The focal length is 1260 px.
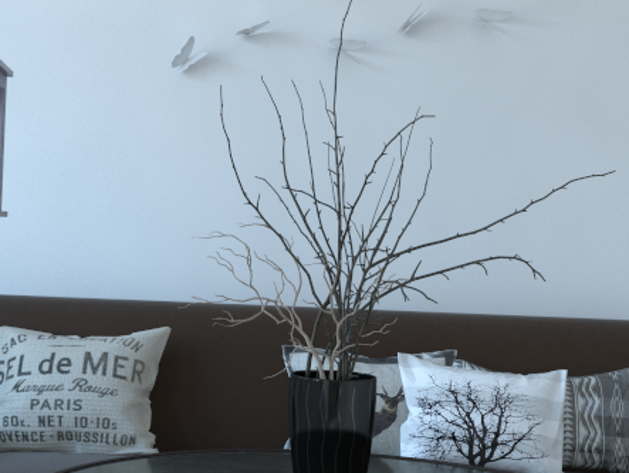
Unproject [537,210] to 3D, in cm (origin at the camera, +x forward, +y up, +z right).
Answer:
(392, 8, 68)

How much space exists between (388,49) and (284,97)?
1.15ft

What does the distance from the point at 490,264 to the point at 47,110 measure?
4.73 ft

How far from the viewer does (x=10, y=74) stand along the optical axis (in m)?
2.65

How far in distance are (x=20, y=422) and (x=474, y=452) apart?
1.20 metres

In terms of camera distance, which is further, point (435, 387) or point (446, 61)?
point (446, 61)

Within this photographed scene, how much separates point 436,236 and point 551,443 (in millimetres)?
812

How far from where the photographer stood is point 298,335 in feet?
11.9

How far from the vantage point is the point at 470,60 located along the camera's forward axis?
12.8 feet

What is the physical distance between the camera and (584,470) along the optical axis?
3621 millimetres

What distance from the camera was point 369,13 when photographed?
3887 millimetres

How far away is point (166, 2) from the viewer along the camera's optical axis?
152 inches

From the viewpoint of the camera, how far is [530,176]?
3.92m

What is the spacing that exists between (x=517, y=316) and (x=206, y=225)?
97 cm

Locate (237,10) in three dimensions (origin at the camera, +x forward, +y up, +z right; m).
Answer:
(3.86, 0.70, -0.24)

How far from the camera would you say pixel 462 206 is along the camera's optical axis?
3.91 metres

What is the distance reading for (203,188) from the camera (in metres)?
3.86

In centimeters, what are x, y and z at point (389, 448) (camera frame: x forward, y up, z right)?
(340, -56, 20)

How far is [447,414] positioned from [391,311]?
47 cm

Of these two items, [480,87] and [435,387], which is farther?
[480,87]

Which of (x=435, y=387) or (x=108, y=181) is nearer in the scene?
(x=435, y=387)
